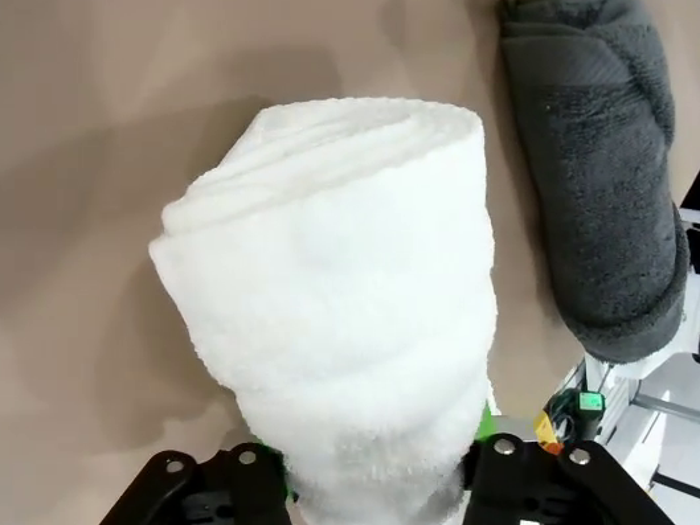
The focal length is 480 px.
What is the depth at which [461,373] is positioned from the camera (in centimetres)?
10.3

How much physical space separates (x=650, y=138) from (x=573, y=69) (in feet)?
0.172

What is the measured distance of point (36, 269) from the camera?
113mm

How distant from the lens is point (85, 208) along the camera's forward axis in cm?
11.9

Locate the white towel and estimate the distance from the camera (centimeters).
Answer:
(350, 319), 9.0 centimeters

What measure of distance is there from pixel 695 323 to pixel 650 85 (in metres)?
0.509

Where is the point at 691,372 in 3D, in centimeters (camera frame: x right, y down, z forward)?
(179.5, 58.7, 203.0)

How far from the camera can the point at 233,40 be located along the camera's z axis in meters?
0.135

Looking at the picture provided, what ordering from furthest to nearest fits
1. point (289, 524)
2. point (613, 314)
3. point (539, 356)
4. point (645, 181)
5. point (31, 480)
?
point (539, 356) > point (613, 314) > point (645, 181) > point (31, 480) > point (289, 524)

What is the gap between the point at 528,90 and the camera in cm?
18.8

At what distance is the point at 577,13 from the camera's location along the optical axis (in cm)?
16.1

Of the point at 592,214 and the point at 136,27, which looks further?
the point at 592,214

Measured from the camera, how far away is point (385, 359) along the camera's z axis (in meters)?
0.095

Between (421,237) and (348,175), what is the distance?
18mm

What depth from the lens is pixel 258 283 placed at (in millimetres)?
87

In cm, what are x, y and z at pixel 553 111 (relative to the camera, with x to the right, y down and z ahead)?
(8.4, -6.3, 18.1)

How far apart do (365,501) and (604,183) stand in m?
0.163

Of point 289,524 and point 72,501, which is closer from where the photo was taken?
point 289,524
